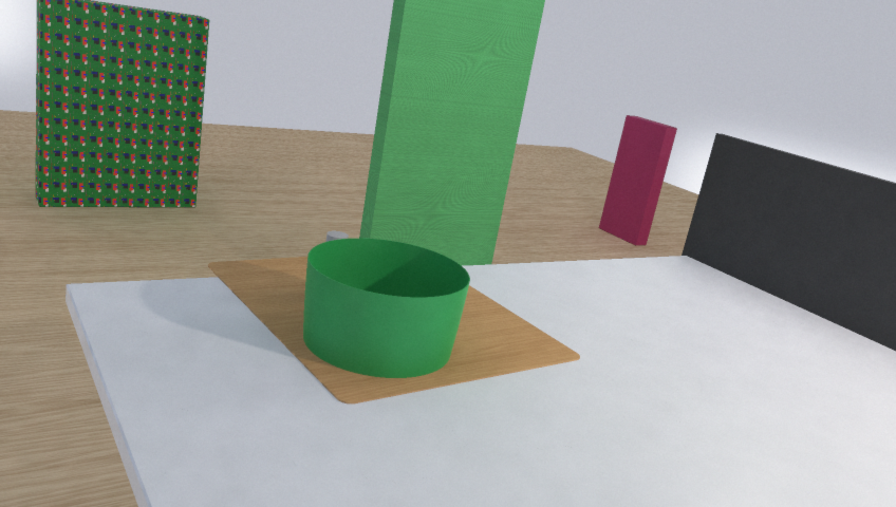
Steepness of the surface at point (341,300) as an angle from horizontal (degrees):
88°
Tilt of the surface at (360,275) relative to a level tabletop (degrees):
86°
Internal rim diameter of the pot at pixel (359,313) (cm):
20.2 centimetres
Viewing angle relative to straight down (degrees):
72°
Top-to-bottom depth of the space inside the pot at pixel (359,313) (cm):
10.1 centimetres
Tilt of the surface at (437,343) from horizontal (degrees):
86°
